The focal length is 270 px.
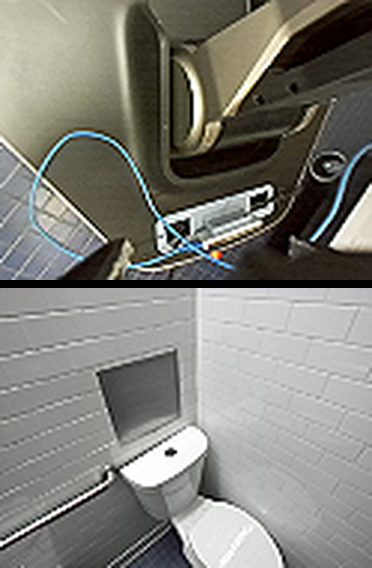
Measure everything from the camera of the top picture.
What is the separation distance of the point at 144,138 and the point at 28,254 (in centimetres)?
51.2

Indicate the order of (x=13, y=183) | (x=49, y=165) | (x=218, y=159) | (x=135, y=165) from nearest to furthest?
(x=49, y=165)
(x=135, y=165)
(x=218, y=159)
(x=13, y=183)

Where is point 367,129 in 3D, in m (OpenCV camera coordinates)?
(0.838, -0.047, 1.307)

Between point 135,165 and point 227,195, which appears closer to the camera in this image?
point 135,165

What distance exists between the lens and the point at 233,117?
28.0cm

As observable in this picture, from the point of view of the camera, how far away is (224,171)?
379mm

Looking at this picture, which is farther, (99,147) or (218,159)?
(218,159)

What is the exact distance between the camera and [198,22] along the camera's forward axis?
1.266 ft

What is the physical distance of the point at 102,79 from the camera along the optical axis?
0.294 m

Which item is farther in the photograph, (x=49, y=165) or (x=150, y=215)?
(x=150, y=215)

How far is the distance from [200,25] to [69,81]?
209 mm

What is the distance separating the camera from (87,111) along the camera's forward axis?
0.290 metres

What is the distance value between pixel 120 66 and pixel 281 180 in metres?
0.335

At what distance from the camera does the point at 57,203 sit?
2.003 ft

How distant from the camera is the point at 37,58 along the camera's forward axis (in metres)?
0.259

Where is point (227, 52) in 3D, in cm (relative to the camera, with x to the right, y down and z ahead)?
(3.6, -7.8, 24.3)

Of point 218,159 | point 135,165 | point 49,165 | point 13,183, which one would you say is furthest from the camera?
point 13,183

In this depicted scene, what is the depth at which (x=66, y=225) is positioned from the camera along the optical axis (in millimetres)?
634

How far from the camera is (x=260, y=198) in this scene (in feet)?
1.492

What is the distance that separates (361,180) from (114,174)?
3.050ft

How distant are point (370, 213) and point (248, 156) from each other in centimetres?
68.9

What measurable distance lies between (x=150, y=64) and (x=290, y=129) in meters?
0.195

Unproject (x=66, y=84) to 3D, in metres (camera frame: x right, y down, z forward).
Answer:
(-0.127, -0.059, 0.276)
